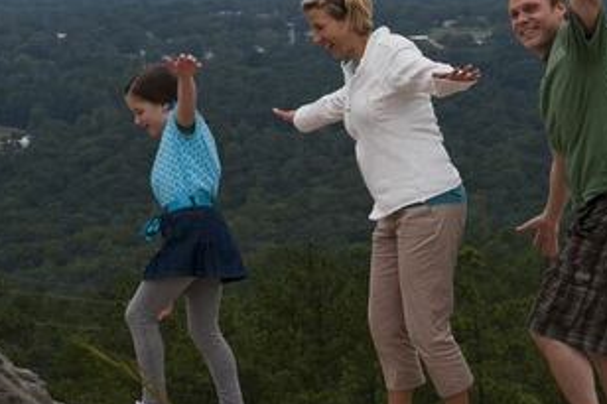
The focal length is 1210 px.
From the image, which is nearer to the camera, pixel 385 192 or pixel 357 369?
pixel 385 192

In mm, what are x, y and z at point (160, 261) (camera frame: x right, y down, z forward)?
(-696, 288, 5987)

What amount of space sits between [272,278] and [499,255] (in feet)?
77.1

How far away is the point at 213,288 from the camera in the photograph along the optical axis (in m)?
6.13

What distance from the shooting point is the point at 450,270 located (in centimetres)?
542

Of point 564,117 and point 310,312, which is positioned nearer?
point 564,117

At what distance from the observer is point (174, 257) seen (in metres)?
5.95

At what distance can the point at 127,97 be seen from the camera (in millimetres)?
6215

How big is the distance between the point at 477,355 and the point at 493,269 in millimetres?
15527

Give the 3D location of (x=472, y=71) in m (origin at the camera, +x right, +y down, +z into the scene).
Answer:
(0.71, -0.55, 5.07)

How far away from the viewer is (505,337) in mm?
29704

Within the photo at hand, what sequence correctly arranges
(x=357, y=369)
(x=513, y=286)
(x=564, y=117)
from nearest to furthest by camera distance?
(x=564, y=117) < (x=357, y=369) < (x=513, y=286)

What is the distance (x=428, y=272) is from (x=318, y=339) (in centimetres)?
2480

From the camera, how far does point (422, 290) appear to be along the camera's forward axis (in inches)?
210

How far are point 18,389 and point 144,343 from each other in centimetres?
1022

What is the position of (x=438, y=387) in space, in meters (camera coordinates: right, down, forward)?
(0.61, 0.84, 5.53)

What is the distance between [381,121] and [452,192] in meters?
0.45

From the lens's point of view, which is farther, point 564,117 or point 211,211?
point 211,211

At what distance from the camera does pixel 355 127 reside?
550cm

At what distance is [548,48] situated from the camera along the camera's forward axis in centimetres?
511

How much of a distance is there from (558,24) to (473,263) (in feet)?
74.6

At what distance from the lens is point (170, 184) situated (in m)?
5.97

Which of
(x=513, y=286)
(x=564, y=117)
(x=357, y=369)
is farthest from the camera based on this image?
(x=513, y=286)
